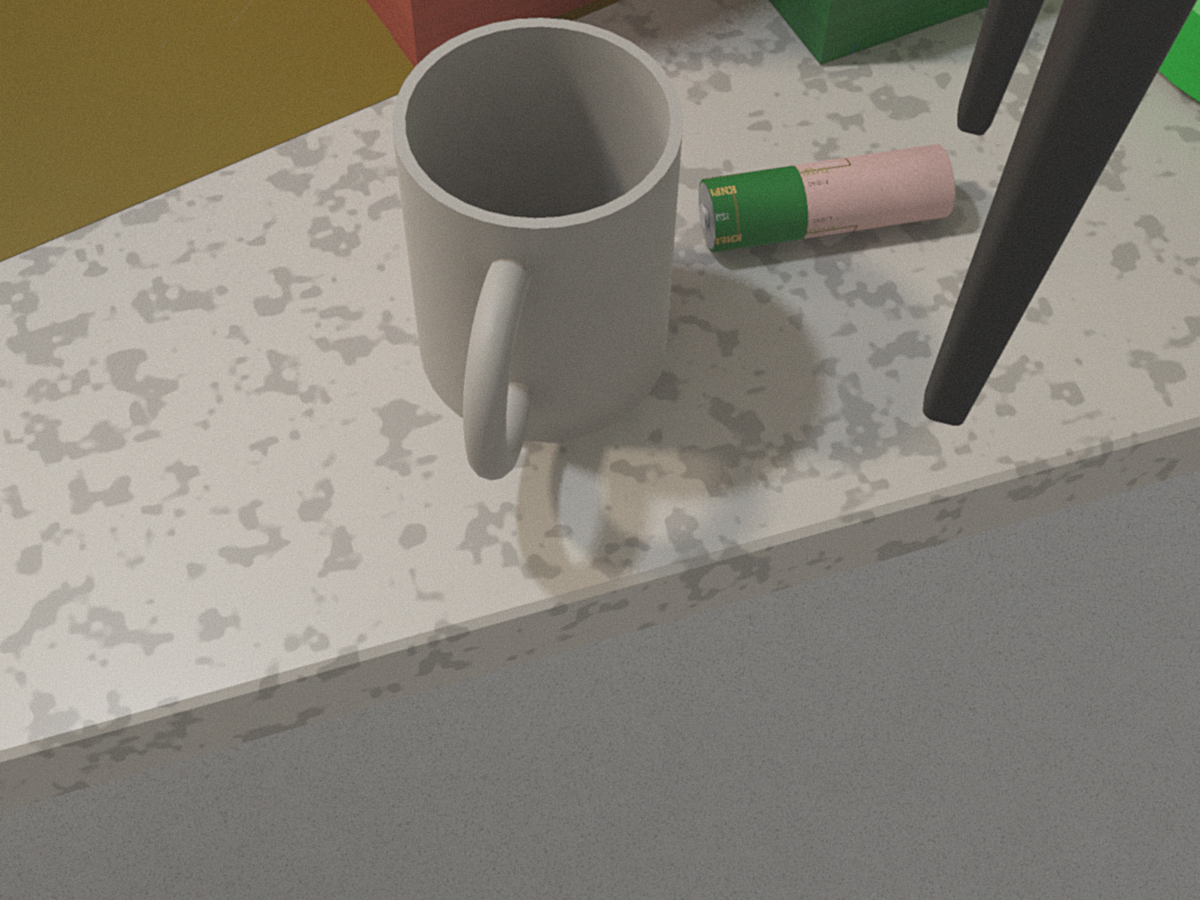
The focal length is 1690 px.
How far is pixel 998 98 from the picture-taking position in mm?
266

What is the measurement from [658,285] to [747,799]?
0.966 m

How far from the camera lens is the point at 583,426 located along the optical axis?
1.457 feet

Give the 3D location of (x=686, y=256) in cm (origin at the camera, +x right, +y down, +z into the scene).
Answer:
(2.5, -5.5, 48.3)

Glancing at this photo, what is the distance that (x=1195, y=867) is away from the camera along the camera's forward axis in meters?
1.301

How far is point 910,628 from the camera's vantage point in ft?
4.636

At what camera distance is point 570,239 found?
0.381 metres

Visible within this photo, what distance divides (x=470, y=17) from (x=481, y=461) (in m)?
0.186

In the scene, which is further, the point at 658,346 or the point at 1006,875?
the point at 1006,875

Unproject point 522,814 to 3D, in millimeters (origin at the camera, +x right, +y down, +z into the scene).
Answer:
(-61, 285, 1318)

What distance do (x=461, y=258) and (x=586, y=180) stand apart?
74 mm

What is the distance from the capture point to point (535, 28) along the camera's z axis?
16.25 inches

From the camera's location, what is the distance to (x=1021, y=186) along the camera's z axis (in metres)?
0.188

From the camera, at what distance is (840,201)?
47.2cm

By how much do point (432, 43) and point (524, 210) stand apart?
0.271 ft

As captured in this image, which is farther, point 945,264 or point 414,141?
point 945,264

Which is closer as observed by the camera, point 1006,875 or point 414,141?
point 414,141
